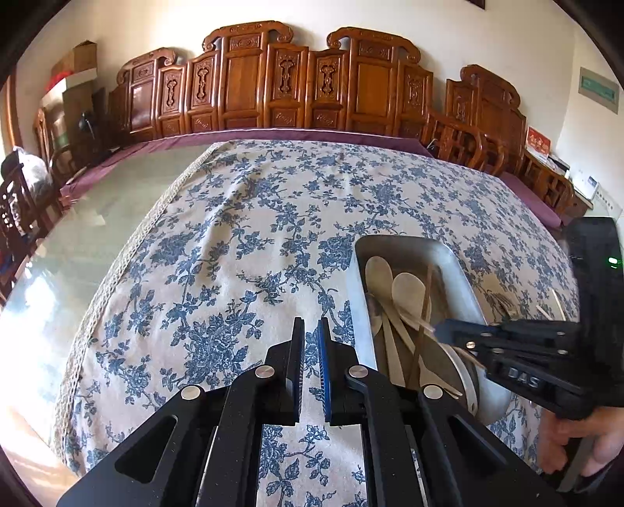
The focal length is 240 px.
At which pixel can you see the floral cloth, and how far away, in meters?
(234, 273), 0.272 meters

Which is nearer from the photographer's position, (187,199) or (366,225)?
(366,225)

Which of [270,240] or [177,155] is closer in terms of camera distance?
[270,240]

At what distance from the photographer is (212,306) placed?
23.9 centimetres

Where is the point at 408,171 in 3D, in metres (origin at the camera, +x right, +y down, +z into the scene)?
(0.239, -0.233, 0.526)

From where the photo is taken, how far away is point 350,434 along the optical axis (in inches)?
6.27

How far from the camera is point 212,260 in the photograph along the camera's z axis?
0.936 feet

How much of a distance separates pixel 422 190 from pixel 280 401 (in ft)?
1.66

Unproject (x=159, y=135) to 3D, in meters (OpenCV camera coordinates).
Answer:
(-0.947, -0.807, 1.107)

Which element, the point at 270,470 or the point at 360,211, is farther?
the point at 360,211

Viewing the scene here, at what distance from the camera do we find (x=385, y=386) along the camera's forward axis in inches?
2.81

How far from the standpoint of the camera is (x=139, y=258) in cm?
27.8

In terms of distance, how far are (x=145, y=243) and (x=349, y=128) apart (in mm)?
1177

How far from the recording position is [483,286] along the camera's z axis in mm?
281

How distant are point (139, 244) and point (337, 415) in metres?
0.37

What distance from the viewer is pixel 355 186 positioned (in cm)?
43.5

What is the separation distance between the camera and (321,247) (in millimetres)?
313

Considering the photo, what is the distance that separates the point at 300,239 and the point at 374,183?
0.775 feet
